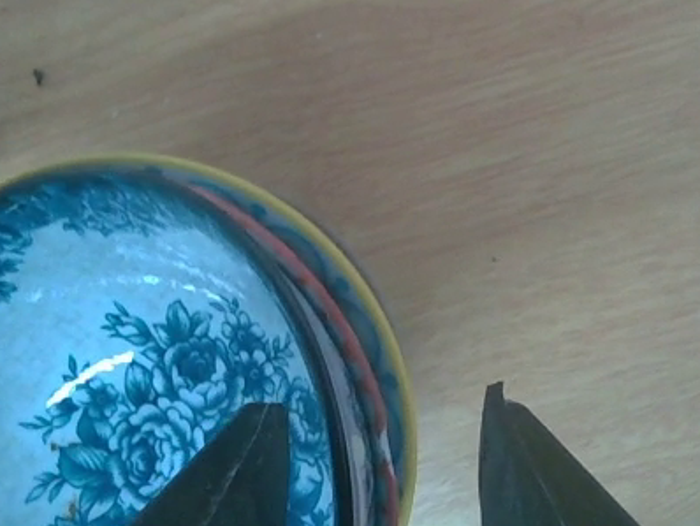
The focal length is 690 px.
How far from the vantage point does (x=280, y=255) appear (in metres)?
0.13

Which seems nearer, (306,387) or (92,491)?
(306,387)

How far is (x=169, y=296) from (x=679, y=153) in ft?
0.56

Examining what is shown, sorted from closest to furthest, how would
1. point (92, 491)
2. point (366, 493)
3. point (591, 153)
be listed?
point (366, 493) < point (92, 491) < point (591, 153)

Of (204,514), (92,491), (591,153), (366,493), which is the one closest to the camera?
(204,514)

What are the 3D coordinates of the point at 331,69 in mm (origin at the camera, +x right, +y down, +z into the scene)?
(-6, -67, 236)

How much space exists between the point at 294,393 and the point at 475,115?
129 mm

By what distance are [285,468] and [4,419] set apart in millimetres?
92

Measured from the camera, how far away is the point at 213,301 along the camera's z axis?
151 millimetres

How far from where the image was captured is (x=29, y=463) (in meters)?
0.16

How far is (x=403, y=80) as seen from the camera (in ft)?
0.77

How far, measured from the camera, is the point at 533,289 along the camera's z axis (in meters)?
0.23

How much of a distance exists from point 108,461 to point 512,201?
0.14 m

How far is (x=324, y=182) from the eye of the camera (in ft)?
0.78

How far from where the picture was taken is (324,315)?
12.4 centimetres

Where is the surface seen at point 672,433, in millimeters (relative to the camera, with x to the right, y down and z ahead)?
(105, 55, 226)

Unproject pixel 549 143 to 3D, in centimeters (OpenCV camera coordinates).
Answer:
(6.8, -4.0, 22.9)

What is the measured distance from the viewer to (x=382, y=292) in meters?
0.23

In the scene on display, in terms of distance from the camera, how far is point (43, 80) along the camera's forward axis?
246mm

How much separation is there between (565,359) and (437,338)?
0.140 ft

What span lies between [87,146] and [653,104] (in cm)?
19.7

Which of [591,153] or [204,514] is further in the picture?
[591,153]
